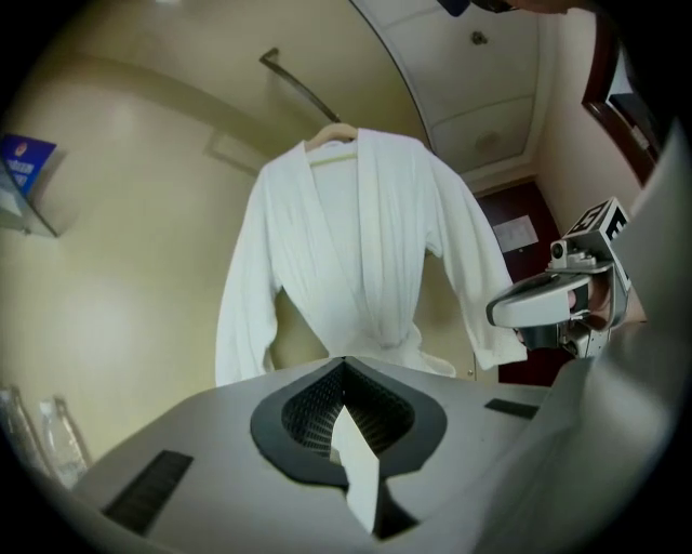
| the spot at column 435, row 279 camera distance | 0.658m. |
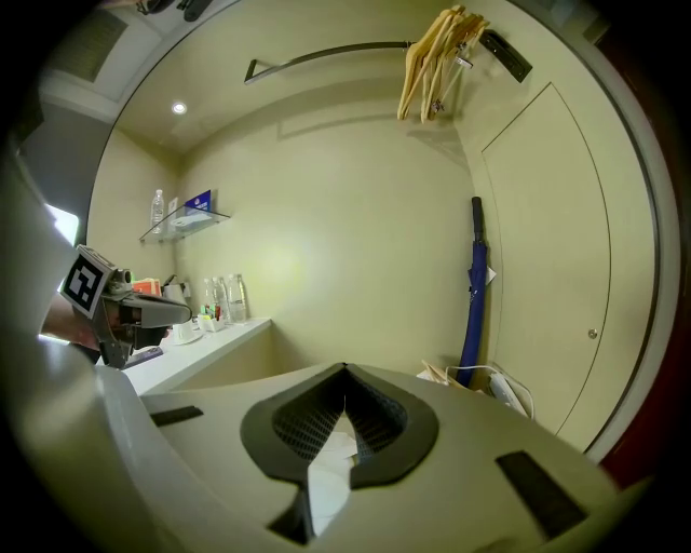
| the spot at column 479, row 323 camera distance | 0.478m. |
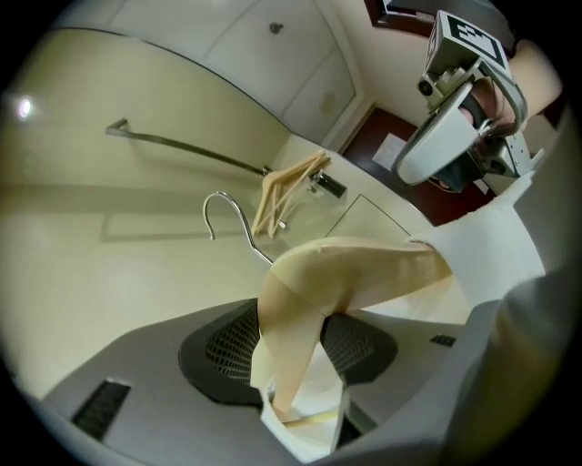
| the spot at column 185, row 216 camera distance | 0.492m. |
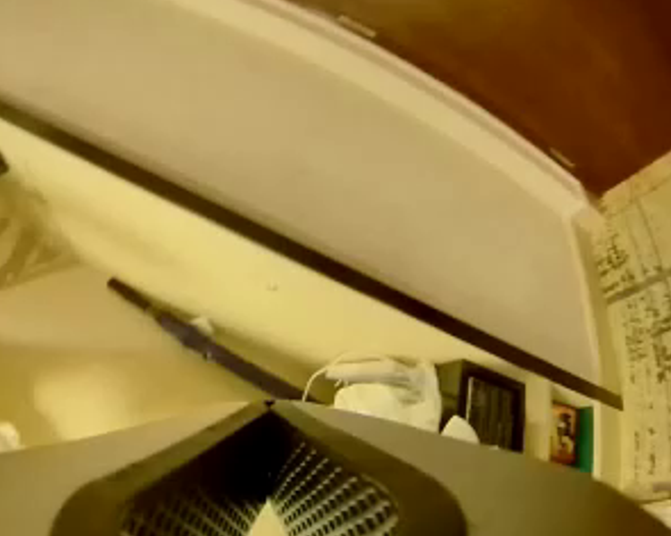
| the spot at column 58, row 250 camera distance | 0.818m. |
